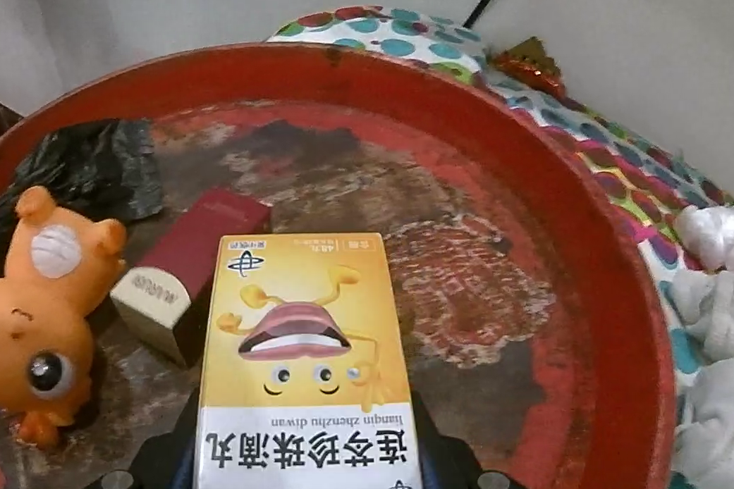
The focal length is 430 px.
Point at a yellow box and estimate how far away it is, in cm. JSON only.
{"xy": [304, 360], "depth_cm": 10.6}
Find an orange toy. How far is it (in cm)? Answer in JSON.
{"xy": [29, 339], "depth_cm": 11.3}
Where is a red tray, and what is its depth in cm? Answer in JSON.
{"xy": [594, 191], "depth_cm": 16.1}
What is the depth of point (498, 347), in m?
0.16
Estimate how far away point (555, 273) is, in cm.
17.8
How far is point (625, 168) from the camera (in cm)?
23.9
